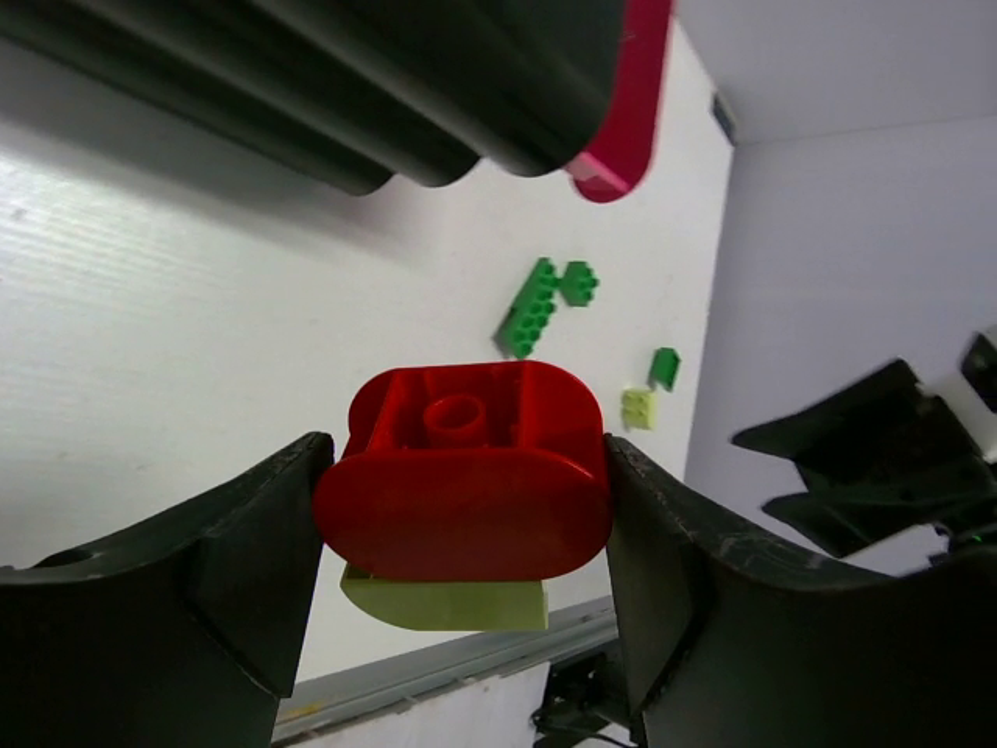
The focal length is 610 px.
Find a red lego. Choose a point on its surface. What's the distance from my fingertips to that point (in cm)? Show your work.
Where the fingertips would meet: at (464, 448), depth: about 14.9 cm
Red lego: at (469, 476), depth: about 11.7 cm
Forward = object depth - fingertip depth = 11.7 - 14.9 = -3.2 cm
Right of the fingertips: about 0.2 cm
Down from the fingertips: about 0.2 cm
Straight-line distance = sqrt(forward^2 + right^2 + down^2) = sqrt((-3.2)^2 + 0.2^2 + 0.2^2) = 3.2 cm
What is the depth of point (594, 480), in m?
0.12
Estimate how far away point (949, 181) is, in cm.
82.2
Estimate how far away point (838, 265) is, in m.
0.89
